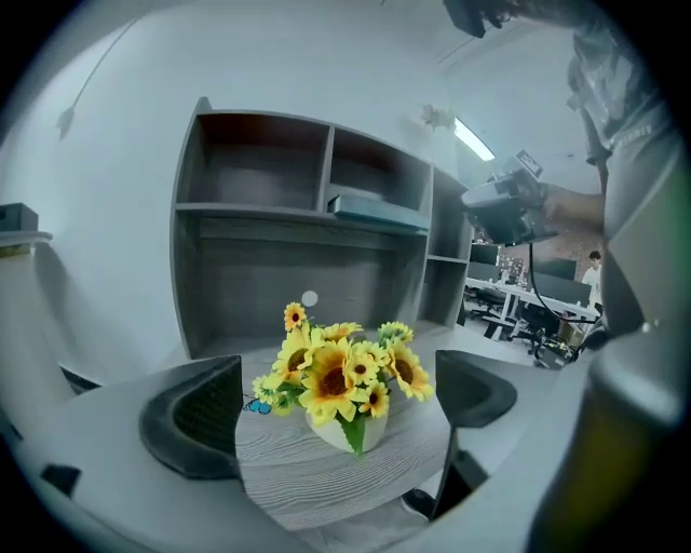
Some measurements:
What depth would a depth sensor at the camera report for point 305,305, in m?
roughly 0.491 m
